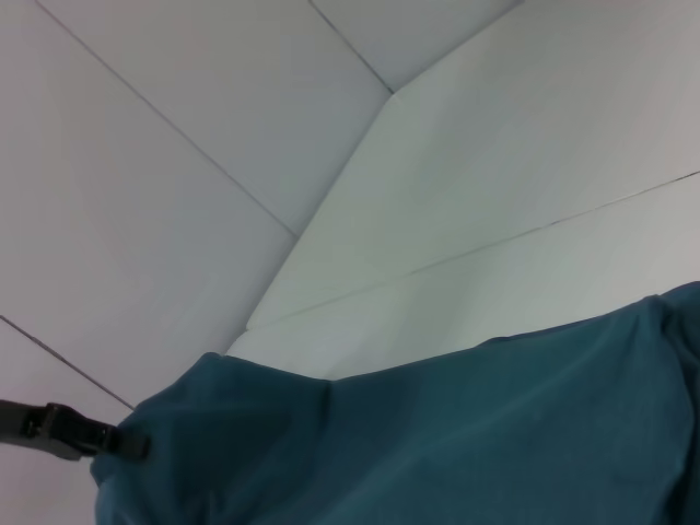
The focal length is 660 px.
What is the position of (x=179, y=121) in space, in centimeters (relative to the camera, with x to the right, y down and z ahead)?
(-28.9, -23.6, 109.2)

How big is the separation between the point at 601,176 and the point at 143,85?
0.775 meters

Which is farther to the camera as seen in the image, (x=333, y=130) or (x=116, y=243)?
(x=333, y=130)

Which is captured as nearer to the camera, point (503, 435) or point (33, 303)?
point (503, 435)

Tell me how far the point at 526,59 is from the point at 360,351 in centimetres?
48.3

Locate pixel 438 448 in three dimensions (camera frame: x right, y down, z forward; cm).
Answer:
(5.5, 12.2, 44.3)

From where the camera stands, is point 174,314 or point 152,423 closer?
point 152,423

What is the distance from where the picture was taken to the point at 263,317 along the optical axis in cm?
100.6

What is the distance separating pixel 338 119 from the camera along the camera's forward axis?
4.215 ft

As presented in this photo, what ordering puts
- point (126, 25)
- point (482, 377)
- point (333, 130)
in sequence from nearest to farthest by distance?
point (482, 377)
point (126, 25)
point (333, 130)

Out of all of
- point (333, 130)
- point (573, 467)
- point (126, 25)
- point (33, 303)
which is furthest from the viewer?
point (333, 130)

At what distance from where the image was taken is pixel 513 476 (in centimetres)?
37.9

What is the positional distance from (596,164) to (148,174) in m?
0.709

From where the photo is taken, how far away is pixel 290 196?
3.892 ft

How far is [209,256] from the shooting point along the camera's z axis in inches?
42.23

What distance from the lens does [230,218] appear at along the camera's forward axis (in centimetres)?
110.9

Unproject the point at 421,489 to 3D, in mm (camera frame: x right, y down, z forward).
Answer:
(42, 145, 431)

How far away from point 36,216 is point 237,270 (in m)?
0.308

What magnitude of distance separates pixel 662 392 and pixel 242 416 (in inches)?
13.32

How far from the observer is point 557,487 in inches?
13.86

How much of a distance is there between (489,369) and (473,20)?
85.8 cm

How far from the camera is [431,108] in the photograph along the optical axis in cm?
108.5

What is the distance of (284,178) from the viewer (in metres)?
1.187
